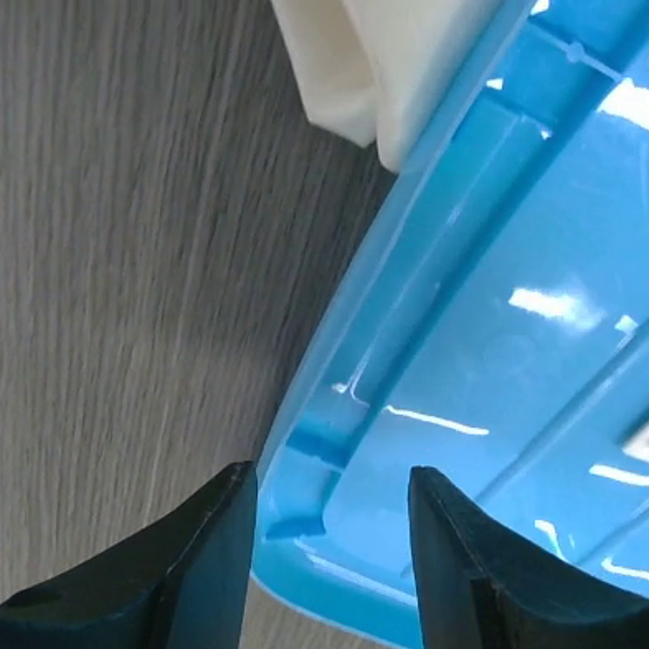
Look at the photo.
[request] How far past the fingertips, in the pointing direction, is the white cloth at (334, 65)? Measure in millimetres. Number only.
[reply] 48
[request] quick check: the blue tray at (615, 246) left or right of the tool tip
[reply] right
[request] aim check on the white cloth at (334, 65), tolerance 50 mm
[reply] No.
[request] How far does the hand have to reach forward to get level with the blue tray at (615, 246)? Measure in millimetres. Number only.
[reply] 46
